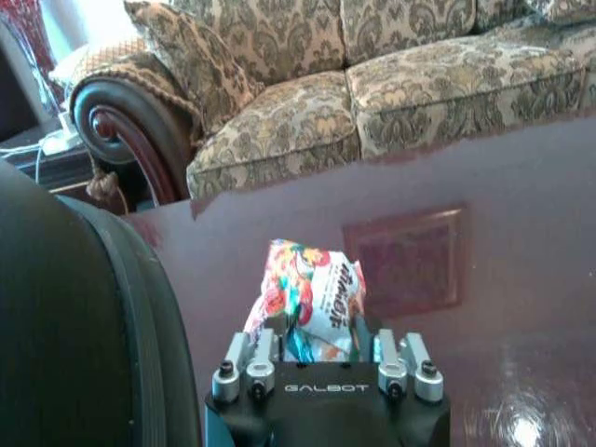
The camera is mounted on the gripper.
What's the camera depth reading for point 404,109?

Approx. 781 mm.

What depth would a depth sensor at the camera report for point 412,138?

Approx. 792 mm.

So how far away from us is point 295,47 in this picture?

Approx. 1284 mm.

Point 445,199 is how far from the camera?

Approx. 364 mm.

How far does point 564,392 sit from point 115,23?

Approx. 2094 mm.

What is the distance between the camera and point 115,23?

Approx. 1649 mm.

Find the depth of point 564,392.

Approx. 184 mm.

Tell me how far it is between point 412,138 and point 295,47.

Approx. 709 mm.

